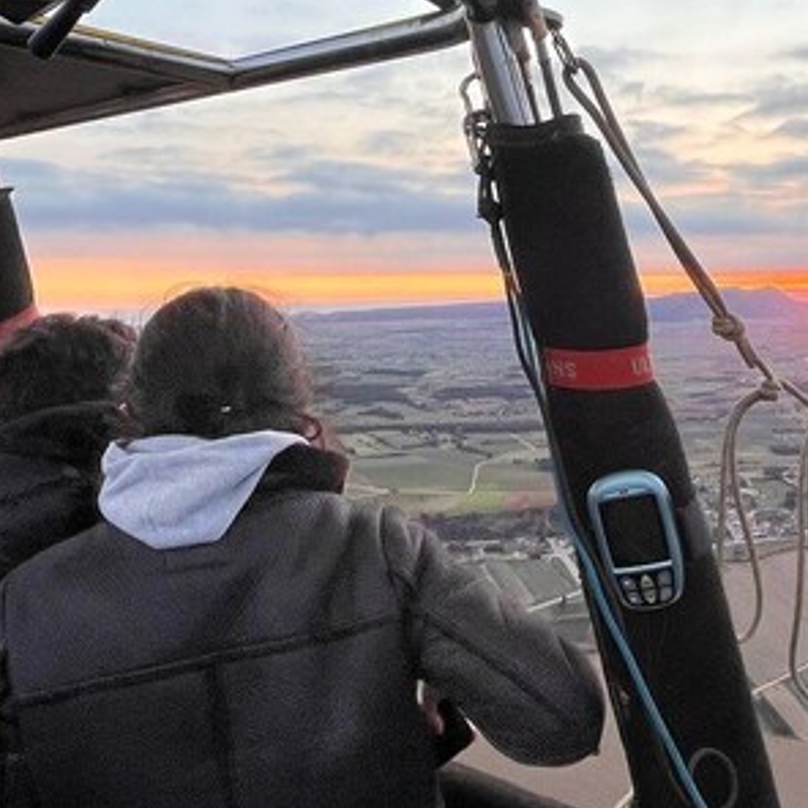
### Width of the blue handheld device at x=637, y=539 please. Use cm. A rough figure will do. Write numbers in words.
Eight centimetres

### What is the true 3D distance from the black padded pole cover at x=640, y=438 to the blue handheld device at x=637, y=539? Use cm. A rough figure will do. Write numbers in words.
Eleven centimetres

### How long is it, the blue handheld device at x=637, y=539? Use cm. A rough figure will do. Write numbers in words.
Fifteen centimetres

